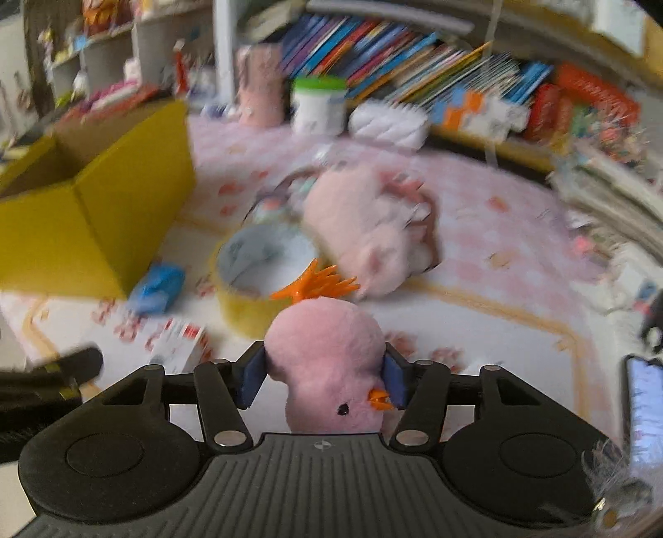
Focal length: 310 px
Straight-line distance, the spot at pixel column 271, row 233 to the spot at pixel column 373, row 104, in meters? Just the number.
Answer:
0.375
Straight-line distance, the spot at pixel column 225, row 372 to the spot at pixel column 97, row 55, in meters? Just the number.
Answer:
1.429
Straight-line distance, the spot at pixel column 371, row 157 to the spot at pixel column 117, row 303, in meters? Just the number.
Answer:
0.405
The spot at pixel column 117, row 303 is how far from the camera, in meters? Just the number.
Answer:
0.235
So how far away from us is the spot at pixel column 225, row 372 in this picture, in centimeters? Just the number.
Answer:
9.8
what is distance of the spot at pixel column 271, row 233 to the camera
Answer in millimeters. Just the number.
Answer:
263
